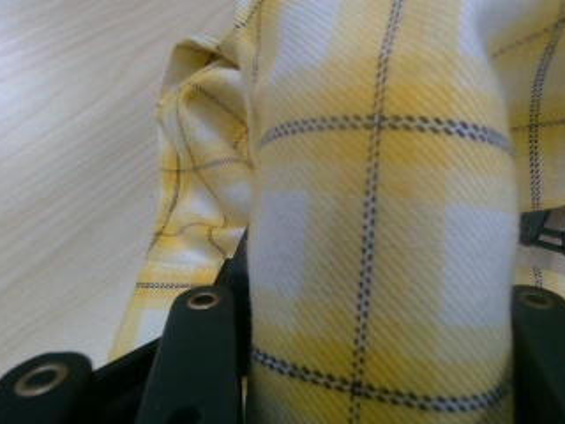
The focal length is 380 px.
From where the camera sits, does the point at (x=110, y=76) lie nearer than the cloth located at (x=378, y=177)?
no

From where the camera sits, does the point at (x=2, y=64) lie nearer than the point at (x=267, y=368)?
no

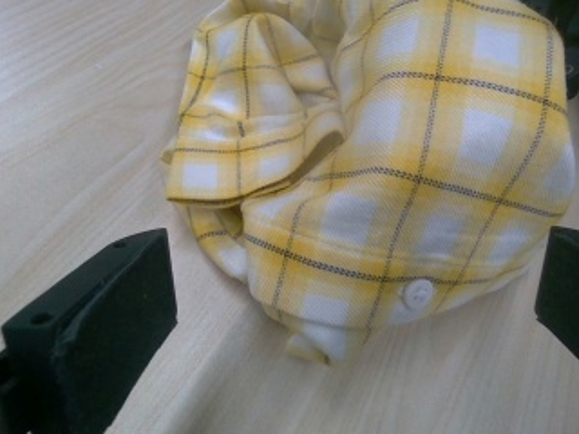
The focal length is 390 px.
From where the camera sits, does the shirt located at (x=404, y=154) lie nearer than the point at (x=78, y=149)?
yes

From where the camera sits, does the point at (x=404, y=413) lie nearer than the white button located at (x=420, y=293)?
no

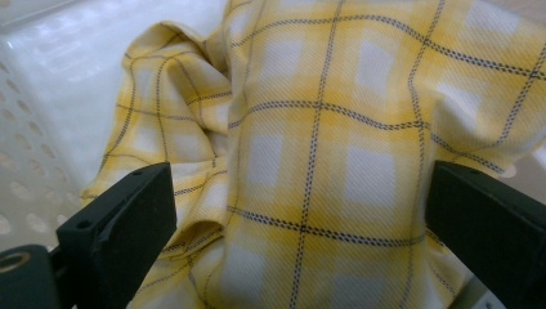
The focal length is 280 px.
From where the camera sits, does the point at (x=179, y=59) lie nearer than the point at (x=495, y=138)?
no

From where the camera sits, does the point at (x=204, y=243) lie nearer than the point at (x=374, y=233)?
no

